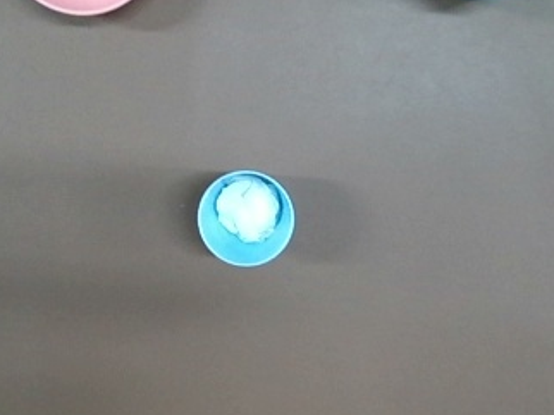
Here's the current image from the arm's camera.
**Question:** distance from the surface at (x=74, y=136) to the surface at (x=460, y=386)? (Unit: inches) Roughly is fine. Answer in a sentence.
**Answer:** That's roughly 17 inches.

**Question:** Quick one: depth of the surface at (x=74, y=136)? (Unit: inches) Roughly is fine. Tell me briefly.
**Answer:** Estimated at 24 inches.

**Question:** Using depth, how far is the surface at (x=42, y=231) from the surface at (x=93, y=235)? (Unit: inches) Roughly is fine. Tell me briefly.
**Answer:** Roughly 2 inches.

